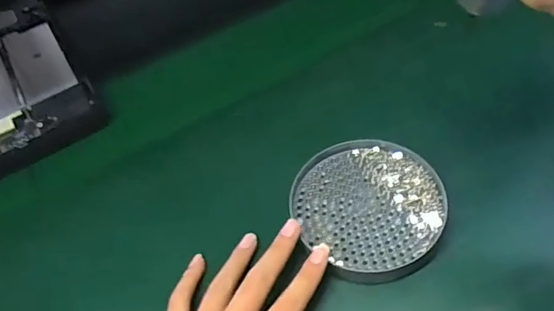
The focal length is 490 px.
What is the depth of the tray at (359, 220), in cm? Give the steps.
Endpoints: (289, 211), (447, 211)
True size ≈ 12.1 cm
Apparent size = 447 − 289 = 158 px
Distance = focal length × true size ÷ apparent size = 490 × 12.1 ÷ 158 = 37.5 cm
